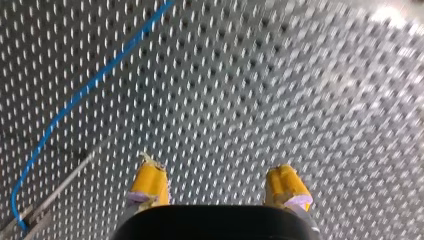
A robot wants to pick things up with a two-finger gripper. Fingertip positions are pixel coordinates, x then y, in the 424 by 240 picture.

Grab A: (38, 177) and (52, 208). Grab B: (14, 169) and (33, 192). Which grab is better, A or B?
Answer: B

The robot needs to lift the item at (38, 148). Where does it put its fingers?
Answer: [[16, 172], [34, 188]]

